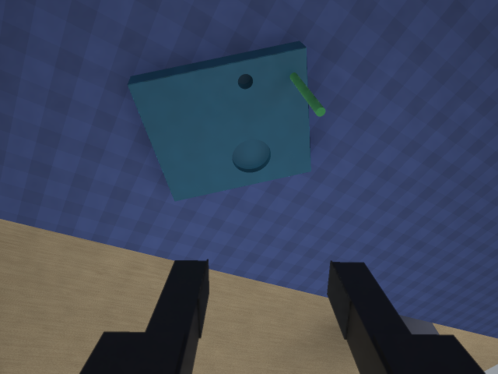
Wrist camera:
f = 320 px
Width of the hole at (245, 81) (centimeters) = 1
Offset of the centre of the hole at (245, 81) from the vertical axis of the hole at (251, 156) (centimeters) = 6
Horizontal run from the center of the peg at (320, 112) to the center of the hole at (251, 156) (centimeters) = 7
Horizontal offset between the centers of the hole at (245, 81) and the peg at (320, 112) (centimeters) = 3
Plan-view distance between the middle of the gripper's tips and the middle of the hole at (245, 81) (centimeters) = 4
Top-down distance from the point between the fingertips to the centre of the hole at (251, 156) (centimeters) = 3
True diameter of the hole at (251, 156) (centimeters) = 3
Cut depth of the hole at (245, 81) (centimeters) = 1
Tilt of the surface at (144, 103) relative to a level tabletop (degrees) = 0
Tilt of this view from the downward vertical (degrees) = 39
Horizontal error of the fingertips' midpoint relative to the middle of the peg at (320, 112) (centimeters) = 6
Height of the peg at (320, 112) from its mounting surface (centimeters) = 6
